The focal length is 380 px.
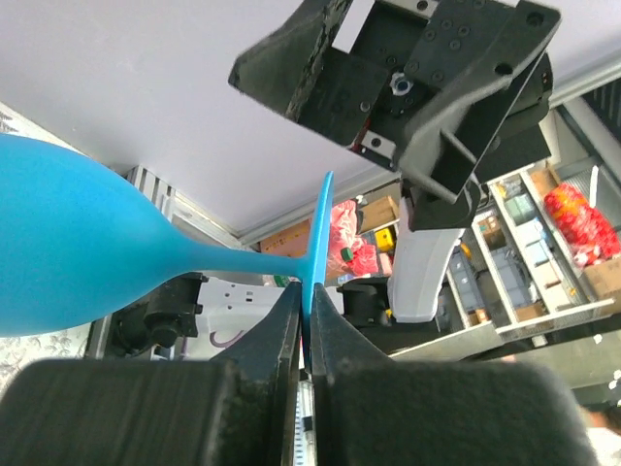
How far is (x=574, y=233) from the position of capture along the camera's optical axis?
140.15 inches

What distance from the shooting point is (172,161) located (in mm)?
709

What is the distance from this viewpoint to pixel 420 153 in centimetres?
15.7

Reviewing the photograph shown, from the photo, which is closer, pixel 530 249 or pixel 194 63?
pixel 194 63

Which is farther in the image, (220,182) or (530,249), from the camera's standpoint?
(530,249)

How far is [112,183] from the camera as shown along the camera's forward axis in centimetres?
13.7

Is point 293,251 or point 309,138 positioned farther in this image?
point 293,251

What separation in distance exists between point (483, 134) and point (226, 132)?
21.55 inches

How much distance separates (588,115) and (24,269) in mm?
4872

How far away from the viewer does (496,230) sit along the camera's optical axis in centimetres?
397.0

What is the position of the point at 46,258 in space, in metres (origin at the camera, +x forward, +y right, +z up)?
(0.120, -0.086, -0.007)

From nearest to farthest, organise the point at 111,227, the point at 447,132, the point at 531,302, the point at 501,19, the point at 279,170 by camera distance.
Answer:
1. the point at 111,227
2. the point at 447,132
3. the point at 501,19
4. the point at 279,170
5. the point at 531,302

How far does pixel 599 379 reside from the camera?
338.0 centimetres

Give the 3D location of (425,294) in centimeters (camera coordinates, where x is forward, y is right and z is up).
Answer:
(45.4, 13.5, -6.9)

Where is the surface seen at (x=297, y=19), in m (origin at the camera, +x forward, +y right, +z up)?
(0.187, -0.008, 0.109)

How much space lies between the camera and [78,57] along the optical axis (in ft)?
1.733

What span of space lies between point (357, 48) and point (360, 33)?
0.033ft

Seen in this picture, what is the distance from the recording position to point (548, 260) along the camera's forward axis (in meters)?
3.646

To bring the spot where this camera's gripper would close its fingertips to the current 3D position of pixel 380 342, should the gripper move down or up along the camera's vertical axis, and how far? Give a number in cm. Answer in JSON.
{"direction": "down", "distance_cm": 12.0}

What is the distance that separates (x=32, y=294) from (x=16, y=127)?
1.823ft

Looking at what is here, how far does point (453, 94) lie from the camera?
157 millimetres

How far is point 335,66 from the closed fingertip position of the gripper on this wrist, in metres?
0.144

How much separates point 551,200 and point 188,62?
4.063m

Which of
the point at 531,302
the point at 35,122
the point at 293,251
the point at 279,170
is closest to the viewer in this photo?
the point at 35,122

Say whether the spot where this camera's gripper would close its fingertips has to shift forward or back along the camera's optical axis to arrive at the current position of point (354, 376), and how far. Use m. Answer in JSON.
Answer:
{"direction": "back", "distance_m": 0.117}

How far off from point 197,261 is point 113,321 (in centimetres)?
47.8

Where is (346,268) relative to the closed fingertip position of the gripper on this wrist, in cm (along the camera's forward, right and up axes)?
(75.3, 8.4, -5.5)
